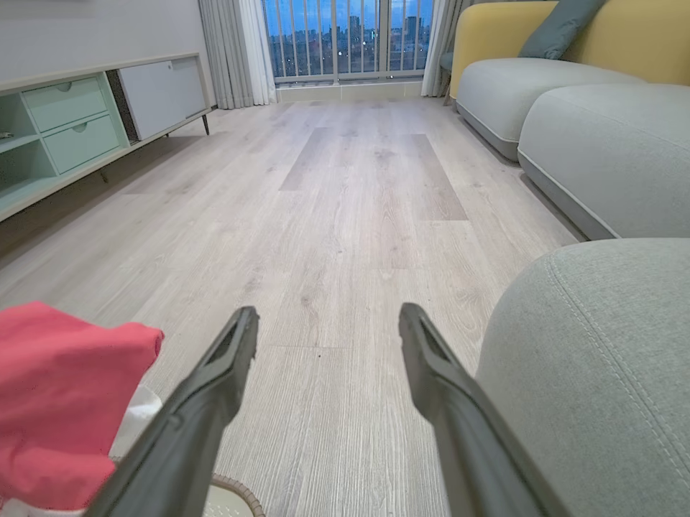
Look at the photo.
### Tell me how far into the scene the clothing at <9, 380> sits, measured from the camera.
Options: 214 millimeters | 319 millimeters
214 millimeters

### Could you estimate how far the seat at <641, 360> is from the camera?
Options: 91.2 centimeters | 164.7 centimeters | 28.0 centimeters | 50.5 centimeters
28.0 centimeters

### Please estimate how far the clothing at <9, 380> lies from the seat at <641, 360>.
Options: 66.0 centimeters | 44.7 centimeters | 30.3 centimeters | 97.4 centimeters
44.7 centimeters

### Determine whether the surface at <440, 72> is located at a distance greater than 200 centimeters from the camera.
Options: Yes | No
Yes

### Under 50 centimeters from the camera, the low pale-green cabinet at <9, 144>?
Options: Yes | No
No

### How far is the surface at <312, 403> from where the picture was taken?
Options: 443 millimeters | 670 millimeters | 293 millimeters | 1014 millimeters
670 millimeters

